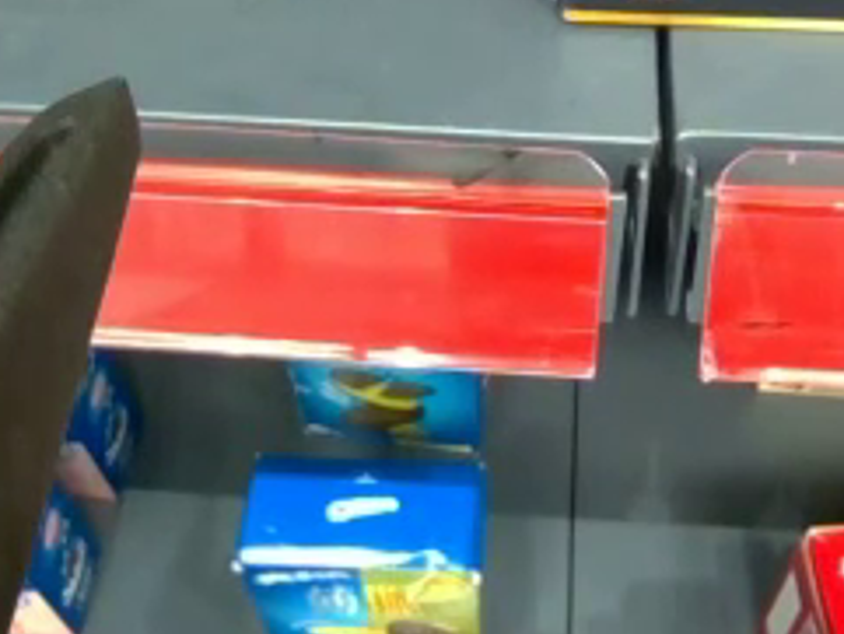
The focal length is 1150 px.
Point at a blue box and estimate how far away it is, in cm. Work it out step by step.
Location: (362, 527)
Edges: (236, 557), (481, 566)
Apparent size = sqrt((481 - 236)**2 + (566 - 557)**2) = 245 px
Physical size ~ 9.6 cm
Distance = focal length * physical size / apparent size = 1150 * 9.6 / 245 = 45.1 cm
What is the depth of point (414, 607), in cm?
47.4
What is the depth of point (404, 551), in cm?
44.5
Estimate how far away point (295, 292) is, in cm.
22.4
